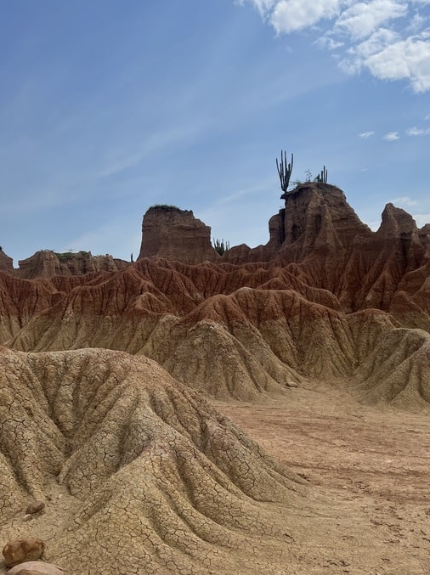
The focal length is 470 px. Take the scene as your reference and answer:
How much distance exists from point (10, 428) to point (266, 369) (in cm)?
3171

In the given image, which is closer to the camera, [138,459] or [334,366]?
[138,459]

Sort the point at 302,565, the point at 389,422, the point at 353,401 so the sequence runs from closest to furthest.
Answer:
the point at 302,565, the point at 389,422, the point at 353,401

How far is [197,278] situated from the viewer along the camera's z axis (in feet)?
255

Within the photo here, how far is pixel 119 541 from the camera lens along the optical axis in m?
10.8

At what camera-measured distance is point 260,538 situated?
12214 mm

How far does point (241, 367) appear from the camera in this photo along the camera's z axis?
42029 mm

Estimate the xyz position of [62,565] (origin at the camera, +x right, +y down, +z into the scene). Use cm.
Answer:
(-332, 608, 1043)

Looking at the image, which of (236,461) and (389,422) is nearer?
(236,461)

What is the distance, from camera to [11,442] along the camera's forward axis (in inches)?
554

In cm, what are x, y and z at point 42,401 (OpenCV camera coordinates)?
(-577, 382, 1594)

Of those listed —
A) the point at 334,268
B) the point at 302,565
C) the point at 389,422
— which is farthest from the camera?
the point at 334,268

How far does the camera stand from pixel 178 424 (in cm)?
1564

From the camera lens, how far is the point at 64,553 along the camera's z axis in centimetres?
1078

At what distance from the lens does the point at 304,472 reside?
19451 millimetres

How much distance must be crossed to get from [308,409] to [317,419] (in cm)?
342

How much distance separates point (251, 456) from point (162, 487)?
3986 millimetres

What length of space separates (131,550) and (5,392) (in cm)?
695

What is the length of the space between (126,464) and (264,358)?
32.1m

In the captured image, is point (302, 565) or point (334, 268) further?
point (334, 268)

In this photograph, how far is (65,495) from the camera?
13.3 metres

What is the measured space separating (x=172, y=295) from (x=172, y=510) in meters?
57.6

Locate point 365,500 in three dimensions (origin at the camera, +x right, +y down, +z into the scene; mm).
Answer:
(5278, 7461, 16098)
